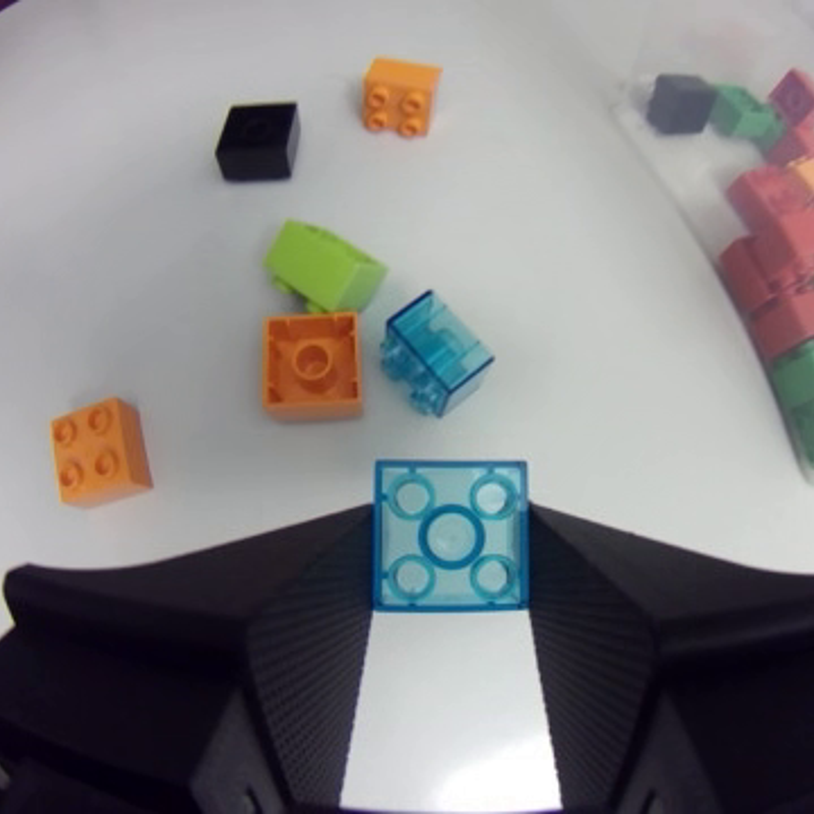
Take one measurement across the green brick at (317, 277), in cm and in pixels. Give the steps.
True size: about 2.2 cm
Endpoints: (304, 299), (340, 241)
Apparent size = sqrt((340 - 304)^2 + (299 - 241)^2) = 68 px
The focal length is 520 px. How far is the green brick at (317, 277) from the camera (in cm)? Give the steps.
Distance from the camera = focal length * true size / apparent size = 520 * 2.2 / 68 = 16.8 cm
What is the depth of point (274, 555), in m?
0.06
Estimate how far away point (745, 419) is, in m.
0.20
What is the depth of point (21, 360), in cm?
16.4
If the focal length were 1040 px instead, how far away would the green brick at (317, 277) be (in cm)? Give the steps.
Distance from the camera = focal length * true size / apparent size = 1040 * 2.2 / 68 = 33.6 cm
